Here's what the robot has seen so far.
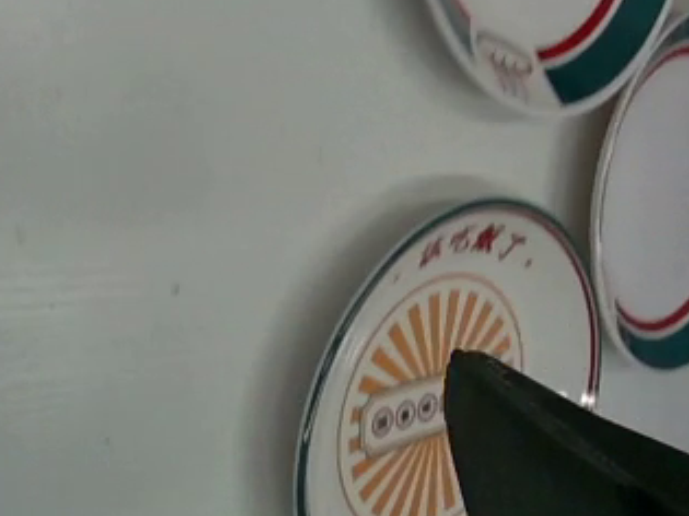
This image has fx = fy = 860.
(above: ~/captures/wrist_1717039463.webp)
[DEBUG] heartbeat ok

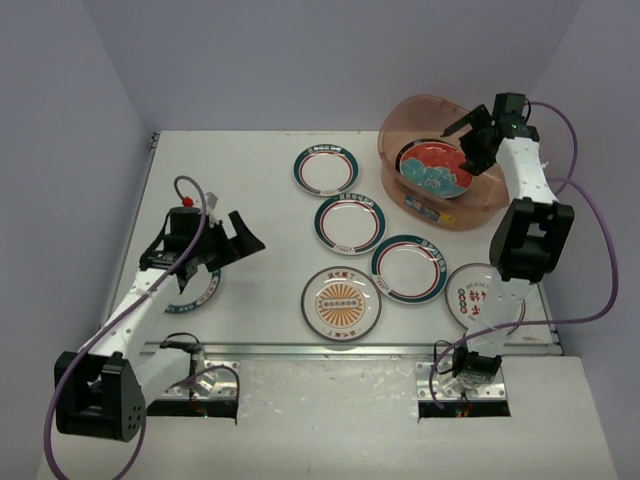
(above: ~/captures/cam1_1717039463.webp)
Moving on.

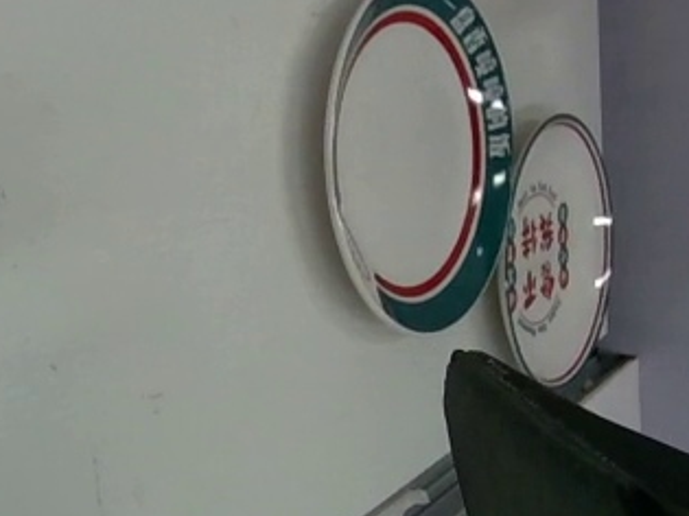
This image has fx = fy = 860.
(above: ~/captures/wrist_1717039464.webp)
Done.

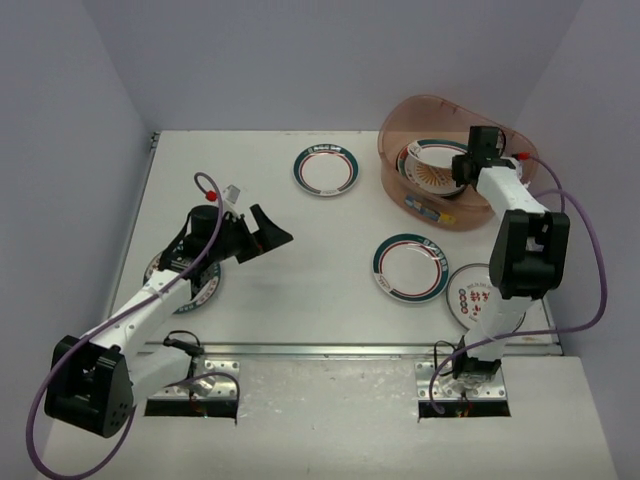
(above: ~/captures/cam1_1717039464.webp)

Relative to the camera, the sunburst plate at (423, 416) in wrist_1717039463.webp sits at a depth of 390 millimeters.
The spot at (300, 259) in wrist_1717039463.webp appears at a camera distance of 325 millimeters.
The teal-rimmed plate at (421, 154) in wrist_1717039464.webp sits 500 millimeters from the camera.
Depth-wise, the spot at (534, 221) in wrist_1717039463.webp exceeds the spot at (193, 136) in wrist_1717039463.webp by 116 millimeters.
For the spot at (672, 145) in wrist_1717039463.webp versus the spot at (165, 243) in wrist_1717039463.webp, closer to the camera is the spot at (165, 243) in wrist_1717039463.webp.
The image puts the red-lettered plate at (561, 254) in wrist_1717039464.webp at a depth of 684 millimeters.
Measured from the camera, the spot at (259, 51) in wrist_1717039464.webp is 385 millimeters away.
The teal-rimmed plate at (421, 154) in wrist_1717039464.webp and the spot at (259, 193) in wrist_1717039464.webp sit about 140 millimeters from each other.
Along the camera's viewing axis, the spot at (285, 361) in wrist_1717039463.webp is 328 millimeters out.
